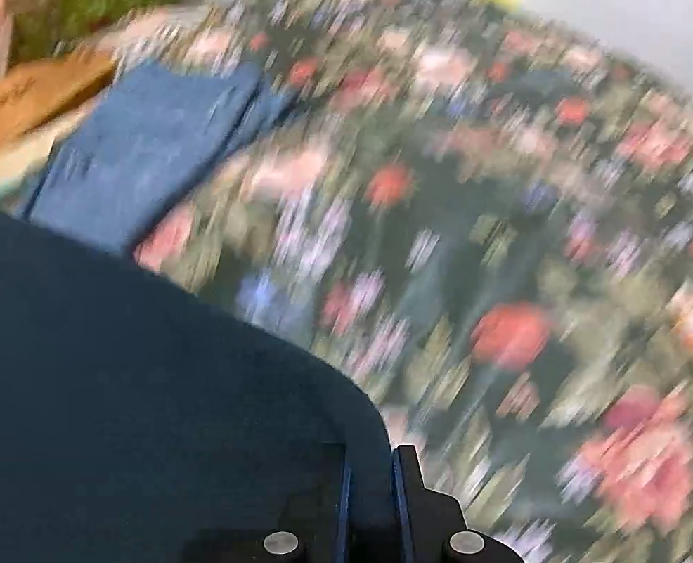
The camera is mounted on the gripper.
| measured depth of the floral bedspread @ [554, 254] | 18.5 centimeters |
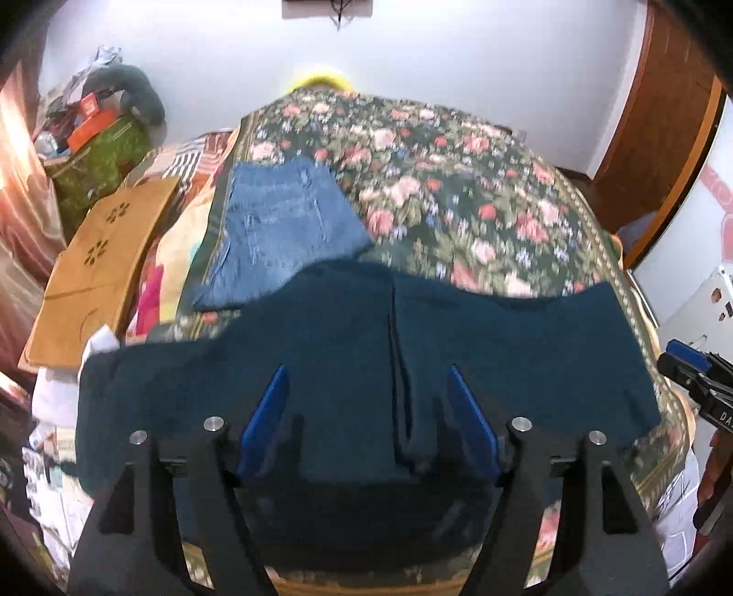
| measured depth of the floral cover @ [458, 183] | 38.2 centimeters |
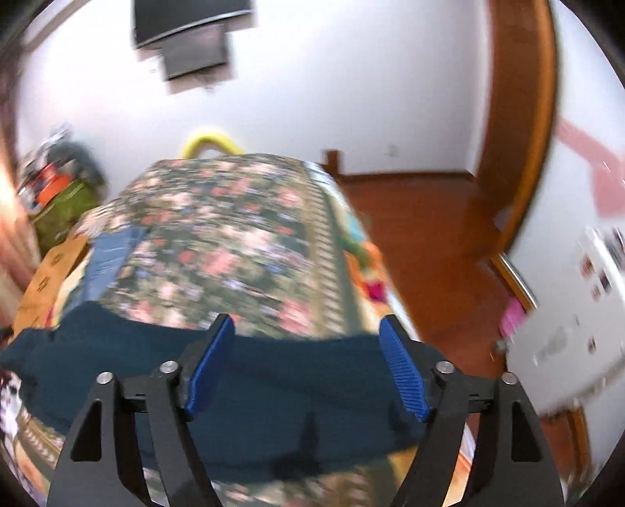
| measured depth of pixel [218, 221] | 47.4 centimeters |
